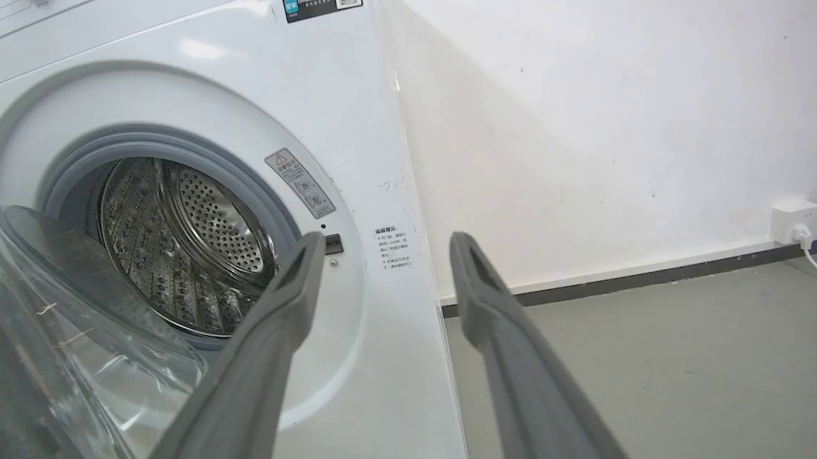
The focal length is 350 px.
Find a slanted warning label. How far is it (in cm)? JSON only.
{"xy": [283, 162], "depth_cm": 35.5}
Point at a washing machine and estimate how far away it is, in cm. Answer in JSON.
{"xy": [158, 101], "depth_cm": 34.8}
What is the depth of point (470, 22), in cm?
74.5
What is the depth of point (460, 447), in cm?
45.9
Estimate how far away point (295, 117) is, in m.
0.322
